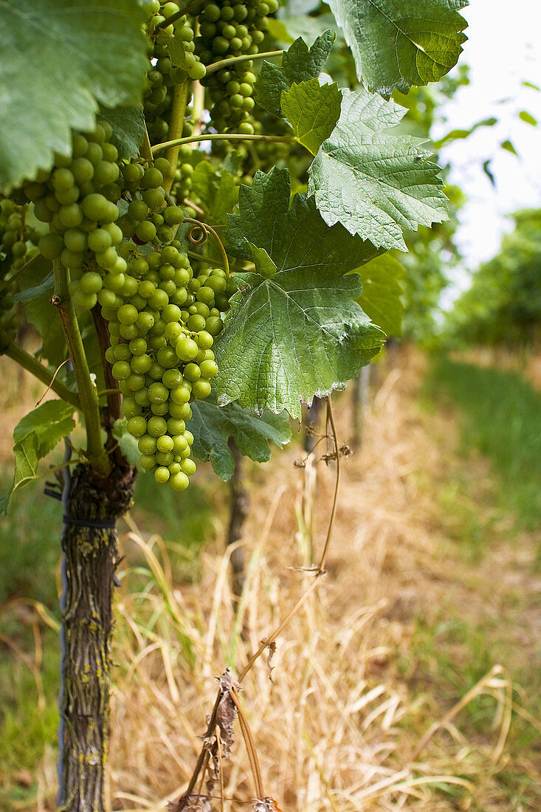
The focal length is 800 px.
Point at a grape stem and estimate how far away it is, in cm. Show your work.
Position in the image: (80, 370)
Opposite edges: (55, 259), (104, 473)
Span in the image = √((104 − 55)² + (473 − 259)²) = 220 px
Physical span ≈ 13.7 cm
Depth = focal length × physical span ÷ span in the image = 800 × 13.7 ÷ 220 = 49.8 cm
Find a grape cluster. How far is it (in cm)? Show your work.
Position in the image: (134, 289)
Opposite edges: (79, 133), (193, 471)
Span in the image = √((193 − 79)² + (471 − 133)²) = 357 px
Physical span ≈ 19.4 cm
Depth = focal length × physical span ÷ span in the image = 800 × 19.4 ÷ 357 = 43.5 cm
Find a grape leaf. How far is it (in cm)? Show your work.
Position in the image: (291, 302)
Opposite edges: (285, 170), (291, 414)
Span in the image = √((291 − 285)² + (414 − 170)²) = 244 px
Physical span ≈ 14.7 cm
Depth = focal length × physical span ÷ span in the image = 800 × 14.7 ÷ 244 = 48.2 cm
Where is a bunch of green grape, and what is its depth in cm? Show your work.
Position in the image: (164, 352)
Opposite edges: (164, 245), (164, 481)
Span in the image = 481 − 245 = 236 px
Physical span ≈ 13.0 cm
Depth = focal length × physical span ÷ span in the image = 800 × 13.0 ÷ 236 = 44.1 cm
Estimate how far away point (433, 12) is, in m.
0.479
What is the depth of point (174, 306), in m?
0.435
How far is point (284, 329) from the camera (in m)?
0.487
